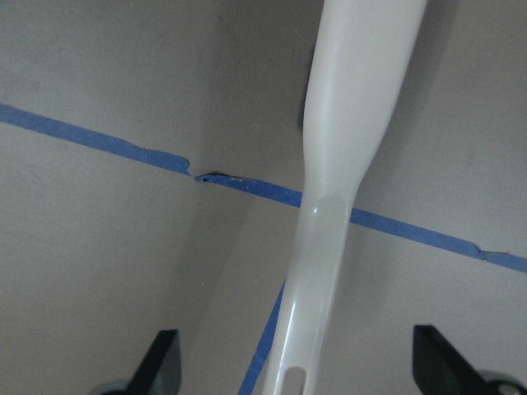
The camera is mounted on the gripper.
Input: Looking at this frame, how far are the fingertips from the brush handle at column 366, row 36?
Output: 0.125 m.
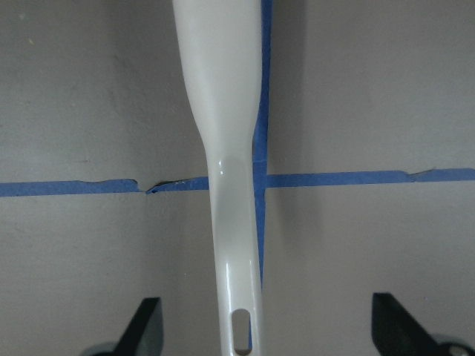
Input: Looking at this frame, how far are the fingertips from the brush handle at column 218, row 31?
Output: 0.126 m.
